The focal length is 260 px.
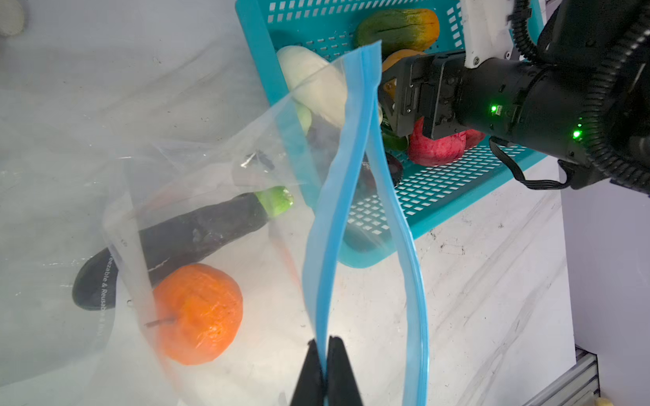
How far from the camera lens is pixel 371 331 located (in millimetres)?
336

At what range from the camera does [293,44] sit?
0.297 meters

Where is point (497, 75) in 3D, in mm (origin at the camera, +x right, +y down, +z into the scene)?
(133, -91, 201)

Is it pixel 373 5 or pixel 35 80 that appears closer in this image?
pixel 35 80

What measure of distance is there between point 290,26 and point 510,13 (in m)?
0.203

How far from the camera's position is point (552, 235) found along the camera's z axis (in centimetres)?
50.3

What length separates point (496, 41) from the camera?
0.670 feet

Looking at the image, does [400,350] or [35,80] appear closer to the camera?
[35,80]

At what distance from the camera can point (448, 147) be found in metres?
0.312

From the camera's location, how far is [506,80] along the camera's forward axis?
0.640 ft

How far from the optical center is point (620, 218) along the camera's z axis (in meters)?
0.476

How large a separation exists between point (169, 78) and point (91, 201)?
0.121 m

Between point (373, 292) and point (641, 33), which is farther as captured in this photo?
point (373, 292)

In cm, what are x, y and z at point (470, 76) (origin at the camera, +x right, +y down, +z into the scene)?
(12.1, -9.9, 21.9)

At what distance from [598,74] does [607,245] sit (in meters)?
0.548

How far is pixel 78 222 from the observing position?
223 millimetres

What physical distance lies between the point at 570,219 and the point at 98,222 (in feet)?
2.492
